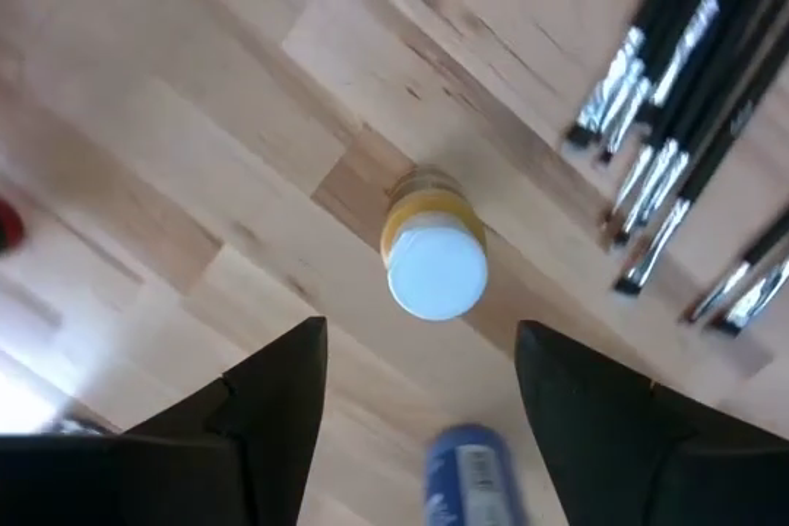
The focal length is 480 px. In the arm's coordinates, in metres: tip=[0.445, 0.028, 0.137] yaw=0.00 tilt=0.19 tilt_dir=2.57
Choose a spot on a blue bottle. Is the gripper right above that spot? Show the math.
Blue bottle: at (472, 491)
Spot straight below the gripper: (433, 314)
Offset right in the picture ≈ 0.016 m
Offset up in the picture ≈ -0.105 m
Picture right, in the arm's axes = (cos(yaw), sin(yaw)) = (cos(0.00), sin(0.00)) = (1.000, 0.000)
Picture up, in the arm's axes = (-sin(yaw), cos(yaw)) = (0.000, 1.000)
Move = offset right × picture right + offset up × picture up = 0.016 × (1.000, 0.000) + (-0.105) × (0.000, 1.000) = (0.016, -0.105) m
New position = tip + move = (0.445, 0.028) + (0.016, -0.105) = (0.461, -0.077) m
Distance to move = √(0.016² + (-0.105)²) = 0.106 m
Lined up (within 0.02 m)? 0.106 ≥ 0.02, so no
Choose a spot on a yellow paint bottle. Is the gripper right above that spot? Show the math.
Yellow paint bottle: at (433, 243)
Spot straight below the gripper: (433, 314)
Offset right in the picture ≈ -0.001 m
Offset up in the picture ≈ 0.021 m
Picture right, in the arm's axes = (cos(yaw), sin(yaw)) = (cos(0.00), sin(0.00)) = (1.000, 0.000)
Picture up, in the arm's axes = (-sin(yaw), cos(yaw)) = (0.000, 1.000)
Move = offset right × picture right + offset up × picture up = -0.001 × (1.000, 0.000) + 0.021 × (0.000, 1.000) = (-0.001, 0.021) m
New position = tip + move = (0.445, 0.028) + (-0.001, 0.021) = (0.444, 0.049) m
Distance to move = √((-0.001)² + 0.021²) = 0.021 m
Lined up (within 0.02 m)? 0.021 ≥ 0.02, so no
